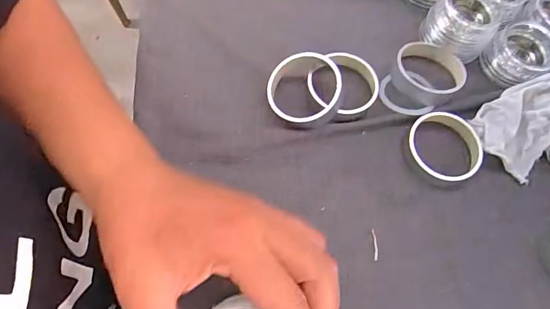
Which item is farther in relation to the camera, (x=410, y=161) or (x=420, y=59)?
(x=420, y=59)

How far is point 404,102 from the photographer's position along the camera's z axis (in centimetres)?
36.9

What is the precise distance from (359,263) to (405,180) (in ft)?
0.281

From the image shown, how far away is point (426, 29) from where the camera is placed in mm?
399

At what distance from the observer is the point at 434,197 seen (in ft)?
1.140

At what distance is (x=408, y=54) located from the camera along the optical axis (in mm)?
392

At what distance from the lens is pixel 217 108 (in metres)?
0.357

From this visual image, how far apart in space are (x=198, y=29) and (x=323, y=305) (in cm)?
29.4

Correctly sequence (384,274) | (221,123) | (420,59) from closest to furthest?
(384,274) → (221,123) → (420,59)

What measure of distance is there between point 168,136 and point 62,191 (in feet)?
0.328

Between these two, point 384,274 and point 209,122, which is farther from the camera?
point 209,122

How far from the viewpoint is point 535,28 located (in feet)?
1.275

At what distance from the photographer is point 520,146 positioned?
355mm

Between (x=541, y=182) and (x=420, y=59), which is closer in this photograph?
(x=541, y=182)

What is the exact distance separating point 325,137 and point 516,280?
0.194 meters

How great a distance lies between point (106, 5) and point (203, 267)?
42.96 inches

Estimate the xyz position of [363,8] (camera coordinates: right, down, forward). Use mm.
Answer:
(91, -150, 411)

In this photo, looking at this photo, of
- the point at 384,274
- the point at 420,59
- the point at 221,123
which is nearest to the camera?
the point at 384,274

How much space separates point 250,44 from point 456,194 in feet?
0.769

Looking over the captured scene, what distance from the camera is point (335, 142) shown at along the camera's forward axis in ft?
1.172

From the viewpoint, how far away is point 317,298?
0.214 metres

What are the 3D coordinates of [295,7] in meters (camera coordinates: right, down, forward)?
(0.021, -0.148, 0.403)

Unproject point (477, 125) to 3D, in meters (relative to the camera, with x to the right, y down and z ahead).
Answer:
(0.179, -0.026, 0.356)
